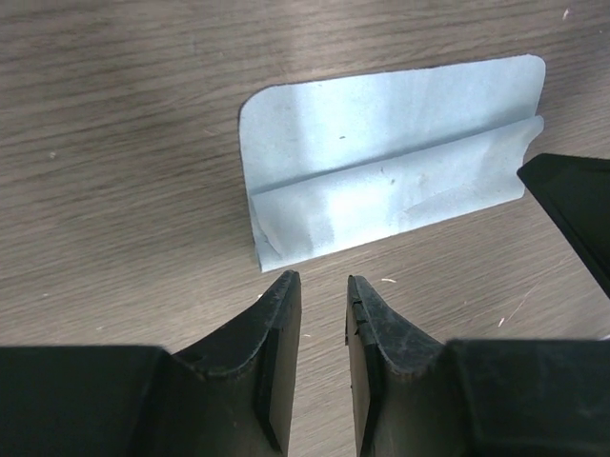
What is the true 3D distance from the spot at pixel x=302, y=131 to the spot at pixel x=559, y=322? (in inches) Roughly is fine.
12 in
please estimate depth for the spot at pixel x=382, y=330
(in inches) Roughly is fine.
3 in
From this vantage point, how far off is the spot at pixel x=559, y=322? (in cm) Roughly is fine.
32 cm
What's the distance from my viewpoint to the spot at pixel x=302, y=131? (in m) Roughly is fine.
0.14 m
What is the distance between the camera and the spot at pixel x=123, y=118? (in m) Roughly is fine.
0.12 m
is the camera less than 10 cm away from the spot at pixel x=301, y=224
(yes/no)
no
